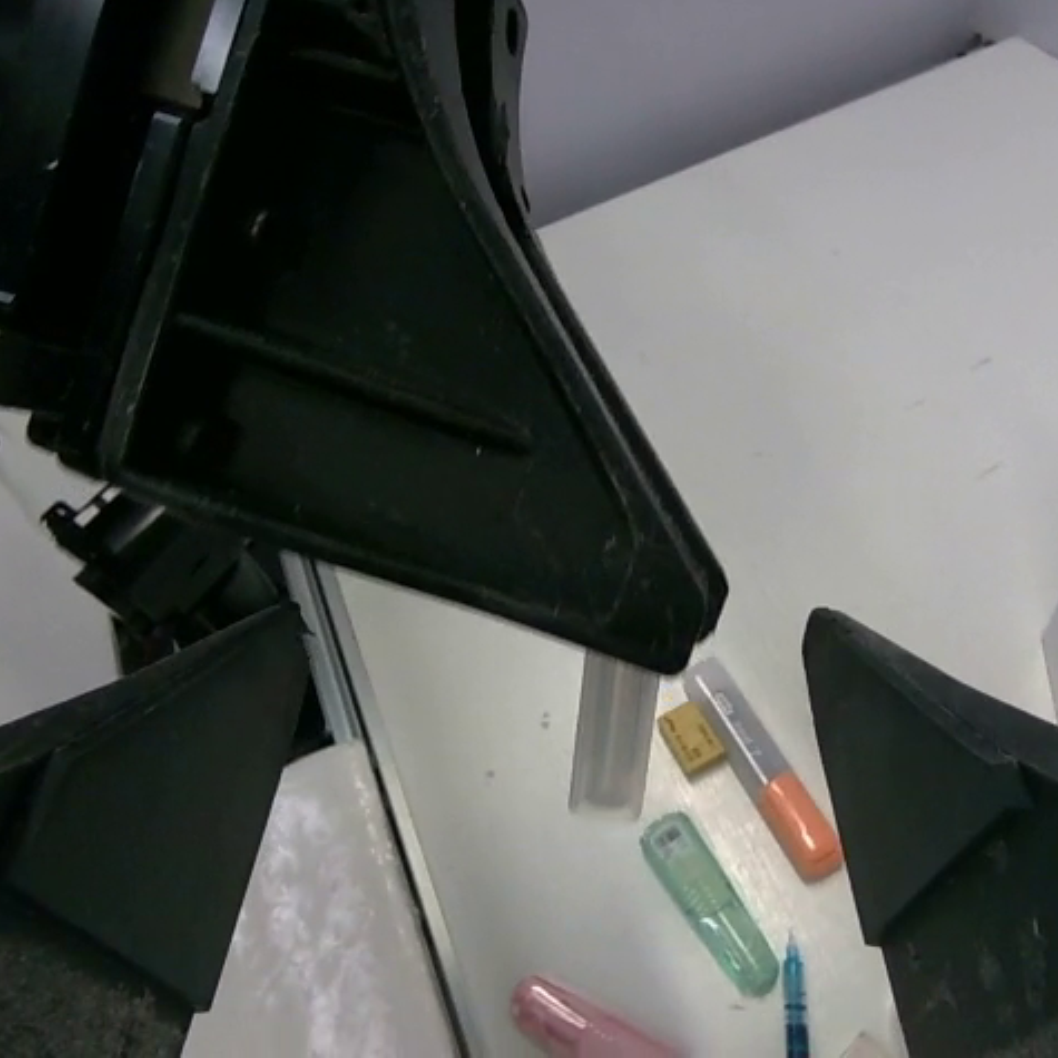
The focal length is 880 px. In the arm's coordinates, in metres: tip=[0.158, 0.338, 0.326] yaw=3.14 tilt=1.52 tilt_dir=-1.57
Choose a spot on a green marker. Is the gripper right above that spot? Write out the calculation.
Green marker: at (711, 903)
Spot straight below the gripper: (550, 629)
Gap right in the image ≈ 0.013 m
Gap up in the image ≈ 0.023 m, after correcting for the viewing angle (in raw pixels, the point is below the landing spot)
Image right, in the arm's axes = (cos(yaw), sin(yaw)) = (cos(3.14), sin(3.14)) = (-1.000, 0.002)
Image up, in the arm's axes = (-sin(yaw), cos(yaw)) = (-0.002, -1.000)
Move = gap right × image right + gap up × image up = 0.013 × (-1.000, 0.002) + 0.023 × (-0.002, -1.000) = (-0.013, -0.023) m
Goal = tip + move = (0.158, 0.338) + (-0.013, -0.023) = (0.145, 0.315) m
Length of the move = √((-0.013)² + (-0.023)²) = 0.026 m
Lined up (within 0.02 m)? 0.026 ≥ 0.02, so no
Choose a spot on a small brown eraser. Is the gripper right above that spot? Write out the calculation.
Small brown eraser: at (691, 736)
Spot straight below the gripper: (550, 629)
Gap right in the image ≈ 0.010 m
Gap up in the image ≈ 0.102 m, after correcting for the viewing angle (in raw pixels, the point is below the landing spot)
Image right, in the arm's axes = (cos(yaw), sin(yaw)) = (cos(3.14), sin(3.14)) = (-1.000, 0.002)
Image up, in the arm's axes = (-sin(yaw), cos(yaw)) = (-0.002, -1.000)
Move = gap right × image right + gap up × image up = 0.010 × (-1.000, 0.002) + 0.102 × (-0.002, -1.000) = (-0.010, -0.102) m
Goal = tip + move = (0.158, 0.338) + (-0.010, -0.102) = (0.148, 0.236) m
Length of the move = √((-0.010)² + (-0.102)²) = 0.102 m
Lined up (within 0.02 m)? 0.102 ≥ 0.02, so no
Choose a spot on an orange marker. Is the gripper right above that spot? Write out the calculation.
Orange marker: at (771, 774)
Spot straight below the gripper: (550, 629)
Gap right in the image ≈ 0.047 m
Gap up in the image ≈ 0.080 m, after correcting for the viewing angle (in raw pixels, the point is below the landing spot)
Image right, in the arm's axes = (cos(yaw), sin(yaw)) = (cos(3.14), sin(3.14)) = (-1.000, 0.002)
Image up, in the arm's axes = (-sin(yaw), cos(yaw)) = (-0.002, -1.000)
Move = gap right × image right + gap up × image up = 0.047 × (-1.000, 0.002) + 0.080 × (-0.002, -1.000) = (-0.047, -0.080) m
Goal = tip + move = (0.158, 0.338) + (-0.047, -0.080) = (0.111, 0.258) m
Length of the move = √((-0.047)² + (-0.080)²) = 0.093 m
Lined up (within 0.02 m)? 0.093 ≥ 0.02, so no
